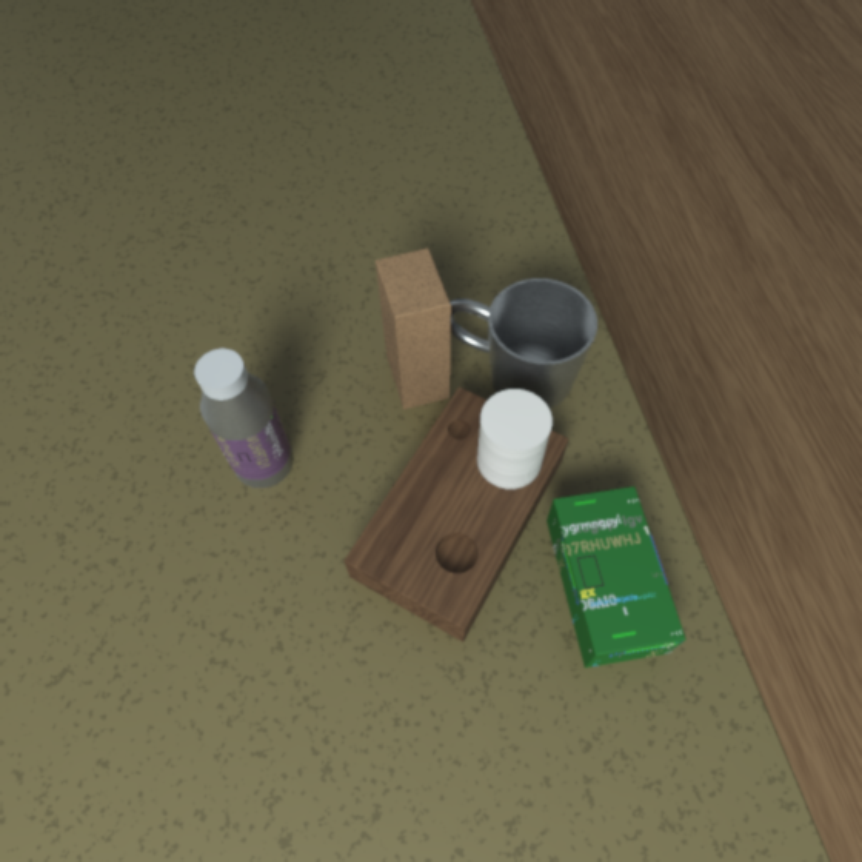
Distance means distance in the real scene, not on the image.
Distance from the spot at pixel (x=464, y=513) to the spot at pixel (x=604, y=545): 9.6 centimeters
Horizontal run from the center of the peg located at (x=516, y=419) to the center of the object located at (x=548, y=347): 10.0 centimeters
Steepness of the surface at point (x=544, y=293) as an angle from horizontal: 86°
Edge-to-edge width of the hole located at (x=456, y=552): 2.9 centimeters
